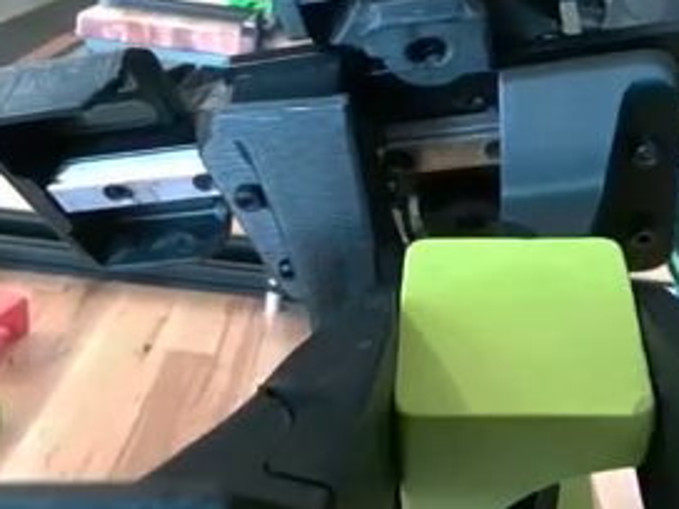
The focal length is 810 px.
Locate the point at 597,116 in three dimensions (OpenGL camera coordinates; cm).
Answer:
(4.2, 2.2, -12.6)

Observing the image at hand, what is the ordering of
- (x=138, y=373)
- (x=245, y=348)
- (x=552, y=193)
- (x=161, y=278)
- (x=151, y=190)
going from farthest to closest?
(x=161, y=278), (x=245, y=348), (x=138, y=373), (x=151, y=190), (x=552, y=193)

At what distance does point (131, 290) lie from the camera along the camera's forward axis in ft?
2.26

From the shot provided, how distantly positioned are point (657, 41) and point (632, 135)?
0.02m

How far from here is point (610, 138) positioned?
12.7 centimetres

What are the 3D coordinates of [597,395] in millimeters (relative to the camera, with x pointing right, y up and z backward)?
(29, -16, -88)

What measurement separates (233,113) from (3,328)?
0.51 m

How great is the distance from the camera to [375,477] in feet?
0.28

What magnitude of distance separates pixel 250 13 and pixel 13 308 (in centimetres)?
130.6

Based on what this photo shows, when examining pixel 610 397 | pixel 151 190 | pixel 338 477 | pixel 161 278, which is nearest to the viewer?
pixel 338 477

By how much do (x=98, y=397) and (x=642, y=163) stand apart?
490mm

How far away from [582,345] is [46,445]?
486 mm

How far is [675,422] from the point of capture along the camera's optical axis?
0.08 m

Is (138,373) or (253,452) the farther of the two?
(138,373)

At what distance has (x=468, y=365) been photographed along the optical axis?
0.303 feet

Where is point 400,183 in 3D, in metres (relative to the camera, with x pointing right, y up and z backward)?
(0.013, 0.015, -0.164)

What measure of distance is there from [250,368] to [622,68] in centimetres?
51.0

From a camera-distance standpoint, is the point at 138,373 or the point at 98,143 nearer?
the point at 98,143

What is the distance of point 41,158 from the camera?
174 millimetres

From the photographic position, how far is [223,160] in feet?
0.47

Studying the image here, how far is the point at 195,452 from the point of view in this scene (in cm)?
6.7

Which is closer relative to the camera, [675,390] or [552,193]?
[675,390]

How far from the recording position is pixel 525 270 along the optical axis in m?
0.10
